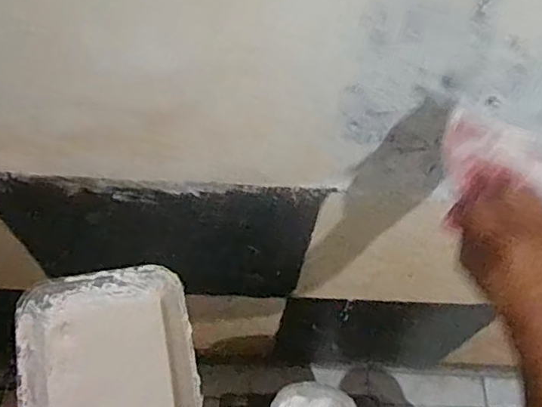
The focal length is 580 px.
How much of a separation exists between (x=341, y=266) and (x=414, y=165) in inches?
11.19

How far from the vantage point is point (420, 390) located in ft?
4.60

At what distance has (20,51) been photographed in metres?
0.50

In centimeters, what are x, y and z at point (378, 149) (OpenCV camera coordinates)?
(11.1, -5.5, 59.8)

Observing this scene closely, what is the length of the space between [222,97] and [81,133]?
165 millimetres

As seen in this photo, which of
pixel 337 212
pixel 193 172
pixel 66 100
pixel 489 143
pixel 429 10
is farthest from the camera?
pixel 337 212

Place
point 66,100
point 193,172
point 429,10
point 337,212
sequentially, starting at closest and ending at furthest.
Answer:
point 429,10
point 66,100
point 193,172
point 337,212

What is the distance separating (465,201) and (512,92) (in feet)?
0.39

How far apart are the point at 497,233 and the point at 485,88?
0.14 meters

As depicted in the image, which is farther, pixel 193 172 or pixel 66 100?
pixel 193 172

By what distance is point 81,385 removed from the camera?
1.415 feet

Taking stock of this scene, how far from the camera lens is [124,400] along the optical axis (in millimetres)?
433

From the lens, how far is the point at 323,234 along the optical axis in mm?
771

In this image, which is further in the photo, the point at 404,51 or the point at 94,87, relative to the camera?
the point at 94,87

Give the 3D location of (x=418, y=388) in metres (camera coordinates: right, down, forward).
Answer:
(0.356, 0.446, 1.405)

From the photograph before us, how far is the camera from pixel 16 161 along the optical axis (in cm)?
63.1

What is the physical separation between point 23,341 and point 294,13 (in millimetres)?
302

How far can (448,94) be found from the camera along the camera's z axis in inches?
20.17

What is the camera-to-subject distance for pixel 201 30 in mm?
445

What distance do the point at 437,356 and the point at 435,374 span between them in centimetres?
4.1

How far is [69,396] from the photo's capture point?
1.399 feet

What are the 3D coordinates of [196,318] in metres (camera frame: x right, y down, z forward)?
(-0.139, 0.214, 1.086)

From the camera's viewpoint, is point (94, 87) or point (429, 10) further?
point (94, 87)
